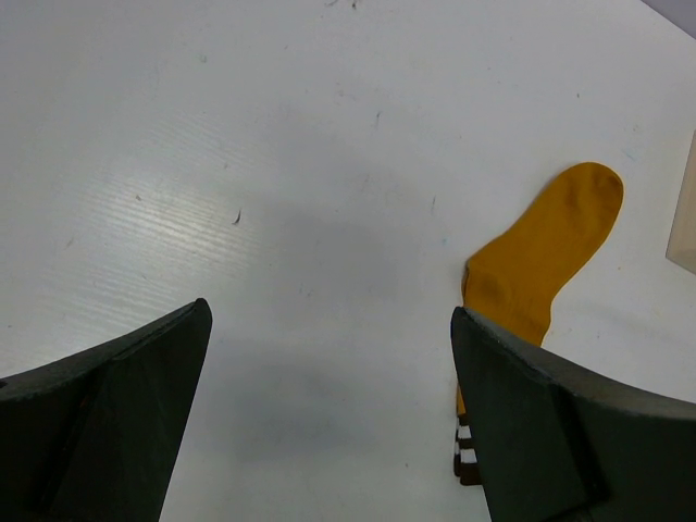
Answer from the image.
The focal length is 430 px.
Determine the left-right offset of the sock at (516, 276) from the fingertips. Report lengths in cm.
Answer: 15.9 cm right.
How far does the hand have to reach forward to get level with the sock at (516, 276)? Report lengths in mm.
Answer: 159 mm.
